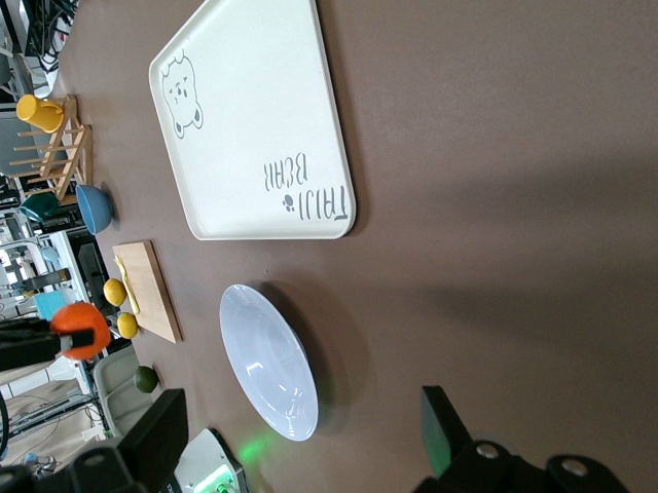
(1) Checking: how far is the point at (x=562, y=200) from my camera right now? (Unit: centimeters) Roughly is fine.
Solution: 23
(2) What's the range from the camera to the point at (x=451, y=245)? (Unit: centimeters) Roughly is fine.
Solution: 29
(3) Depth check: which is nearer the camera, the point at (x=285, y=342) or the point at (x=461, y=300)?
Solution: point at (x=461, y=300)
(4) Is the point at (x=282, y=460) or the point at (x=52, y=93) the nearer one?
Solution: point at (x=282, y=460)
